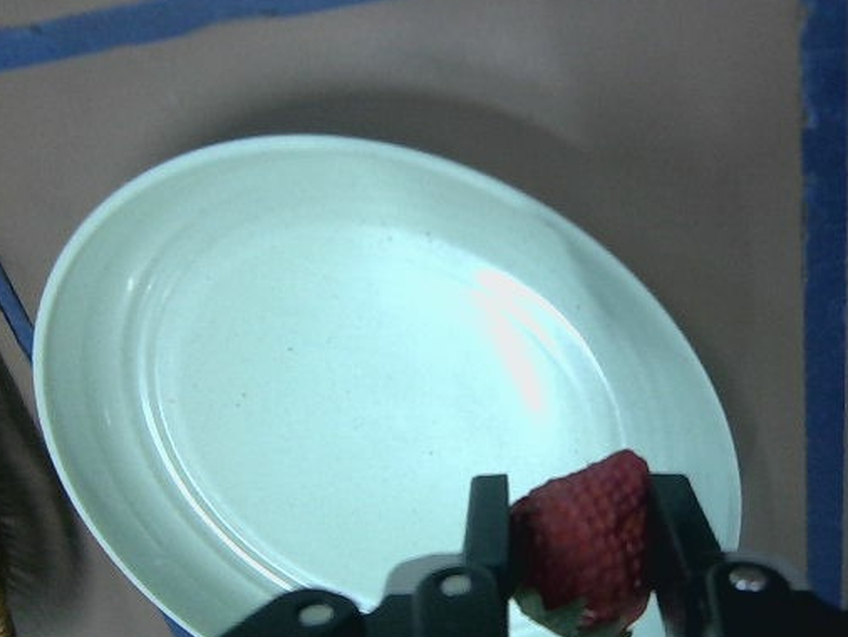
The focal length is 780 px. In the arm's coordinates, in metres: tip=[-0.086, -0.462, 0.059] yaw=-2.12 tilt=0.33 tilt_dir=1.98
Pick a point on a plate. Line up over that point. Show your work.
Plate: at (302, 332)
Spot straight below the gripper: (582, 524)
Error right in the picture ≈ -0.087 m
Error up in the picture ≈ 0.010 m
Picture right, in the arm's axes = (cos(yaw), sin(yaw)) = (cos(-2.12), sin(-2.12)) = (-0.522, -0.853)
Picture up, in the arm's axes = (-sin(yaw), cos(yaw)) = (0.853, -0.522)
Move = error right × picture right + error up × picture up = -0.087 × (-0.522, -0.853) + 0.010 × (0.853, -0.522) = (0.054, 0.069) m
Goal = tip + move = (-0.086, -0.462) + (0.054, 0.069) = (-0.032, -0.393) m
Distance to move = √(0.054² + 0.069²) = 0.088 m
Lined up before moving (within 0.02 m)? 0.088 ≥ 0.02, so no
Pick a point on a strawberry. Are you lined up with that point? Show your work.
Strawberry: at (577, 530)
Spot straight below the gripper: (582, 524)
Error right in the picture ≈ 0.002 m
Error up in the picture ≈ 0.014 m
Picture right, in the arm's axes = (cos(yaw), sin(yaw)) = (cos(-2.12), sin(-2.12)) = (-0.522, -0.853)
Picture up, in the arm's axes = (-sin(yaw), cos(yaw)) = (0.853, -0.522)
Move = error right × picture right + error up × picture up = 0.002 × (-0.522, -0.853) + 0.014 × (0.853, -0.522) = (0.011, -0.009) m
Goal = tip + move = (-0.086, -0.462) + (0.011, -0.009) = (-0.075, -0.471) m
Distance to move = √(0.011² + (-0.009)²) = 0.014 m
Lined up (within 0.02 m)? 0.014 < 0.02, so yes
